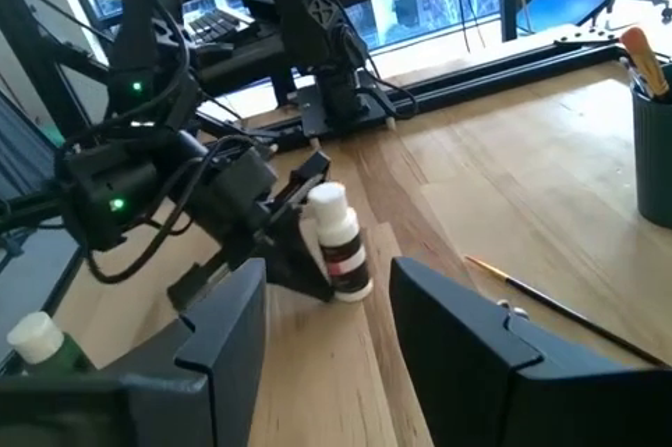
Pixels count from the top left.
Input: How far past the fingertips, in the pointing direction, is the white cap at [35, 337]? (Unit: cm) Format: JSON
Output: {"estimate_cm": 14.1}
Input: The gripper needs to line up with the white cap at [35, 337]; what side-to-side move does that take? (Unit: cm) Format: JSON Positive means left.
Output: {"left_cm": 17.7}
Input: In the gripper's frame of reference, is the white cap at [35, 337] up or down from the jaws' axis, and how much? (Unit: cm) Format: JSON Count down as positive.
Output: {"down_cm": 13.1}
